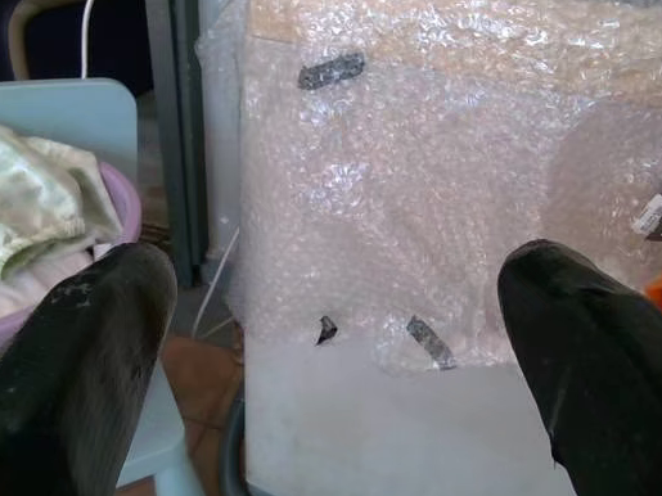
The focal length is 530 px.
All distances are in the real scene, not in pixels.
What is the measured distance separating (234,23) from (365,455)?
52.4cm

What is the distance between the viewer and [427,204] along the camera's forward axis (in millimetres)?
403

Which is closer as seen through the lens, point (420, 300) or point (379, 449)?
point (420, 300)

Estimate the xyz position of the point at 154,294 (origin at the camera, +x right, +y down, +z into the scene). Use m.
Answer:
(-0.032, 0.008, 0.093)

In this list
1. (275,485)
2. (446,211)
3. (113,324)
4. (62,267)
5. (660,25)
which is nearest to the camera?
(113,324)

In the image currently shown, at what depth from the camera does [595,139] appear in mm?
349

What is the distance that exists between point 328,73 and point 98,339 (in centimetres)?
34.7

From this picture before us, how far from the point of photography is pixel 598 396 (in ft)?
0.233

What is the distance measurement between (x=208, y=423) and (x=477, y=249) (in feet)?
2.393

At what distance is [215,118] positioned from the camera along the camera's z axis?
1.023 metres

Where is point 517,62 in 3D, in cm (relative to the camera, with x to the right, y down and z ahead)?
(12.1, -12.1, 34.3)

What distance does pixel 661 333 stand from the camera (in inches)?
2.69

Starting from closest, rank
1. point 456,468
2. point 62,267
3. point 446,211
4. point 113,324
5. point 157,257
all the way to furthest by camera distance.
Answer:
point 113,324 → point 157,257 → point 446,211 → point 62,267 → point 456,468

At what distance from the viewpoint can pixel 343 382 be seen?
58.1 cm

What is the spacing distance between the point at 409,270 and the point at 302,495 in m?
0.511

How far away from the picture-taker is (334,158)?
411 millimetres

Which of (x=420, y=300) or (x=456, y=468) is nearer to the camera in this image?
(x=420, y=300)

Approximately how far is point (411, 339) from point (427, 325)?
22 mm

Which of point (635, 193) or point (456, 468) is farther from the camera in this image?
point (456, 468)

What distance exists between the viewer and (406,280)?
0.439 m

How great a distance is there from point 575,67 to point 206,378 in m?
0.890

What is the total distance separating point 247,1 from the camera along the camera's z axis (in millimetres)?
388

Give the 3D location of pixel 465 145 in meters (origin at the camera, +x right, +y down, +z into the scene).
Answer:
(0.095, -0.073, 0.375)
